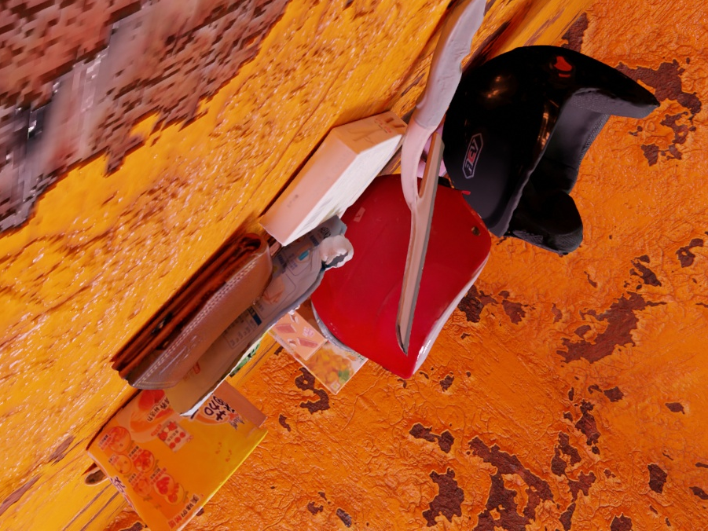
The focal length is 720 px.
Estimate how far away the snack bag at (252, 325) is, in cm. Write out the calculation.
Edges: (168, 399), (345, 224)
True span ≈ 19.9 cm
Span in pixels = √((345 − 168)² + (399 − 224)²) = 249 px
Distance from the camera = focal length × true span ÷ span in pixels = 720 × 19.9 ÷ 249 = 57.5 cm
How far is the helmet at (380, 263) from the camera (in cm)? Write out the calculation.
Edges: (448, 186), (346, 346)
True span ≈ 20.6 cm
Span in pixels = √((448 − 346)² + (346 − 186)²) = 190 px
Distance from the camera = focal length × true span ÷ span in pixels = 720 × 20.6 ÷ 190 = 78.1 cm
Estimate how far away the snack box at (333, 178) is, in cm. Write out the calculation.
Edges: (389, 111), (282, 246)
True span ≈ 12.7 cm
Span in pixels = √((389 − 282)² + (246 − 111)²) = 172 px
Distance from the camera = focal length × true span ÷ span in pixels = 720 × 12.7 ÷ 172 = 53.2 cm
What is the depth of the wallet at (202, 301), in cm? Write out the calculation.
Edges: (268, 244), (130, 385)
True span ≈ 13.4 cm
Span in pixels = √((268 − 130)² + (385 − 244)²) = 197 px
Distance from the camera = focal length × true span ÷ span in pixels = 720 × 13.4 ÷ 197 = 49.0 cm
